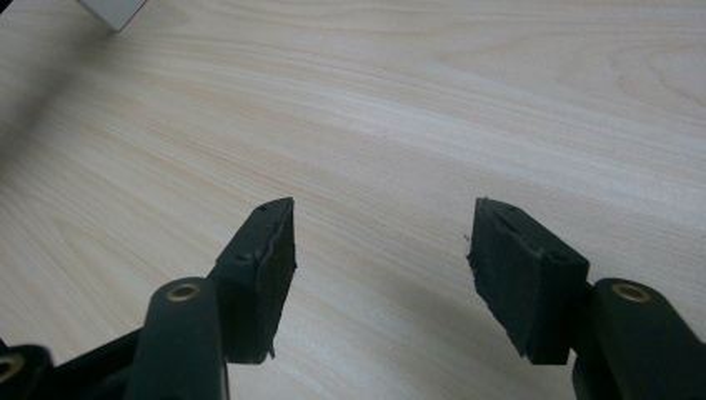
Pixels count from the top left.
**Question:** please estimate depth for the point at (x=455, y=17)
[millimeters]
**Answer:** 194 millimeters

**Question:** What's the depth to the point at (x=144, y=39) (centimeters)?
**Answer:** 28.6 centimeters

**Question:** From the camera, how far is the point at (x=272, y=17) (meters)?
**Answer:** 0.244 meters

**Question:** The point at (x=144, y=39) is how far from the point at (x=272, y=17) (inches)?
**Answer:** 4.7 inches

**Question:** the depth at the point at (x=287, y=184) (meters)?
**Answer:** 0.187 meters

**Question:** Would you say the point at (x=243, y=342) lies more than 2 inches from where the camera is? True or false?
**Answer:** True

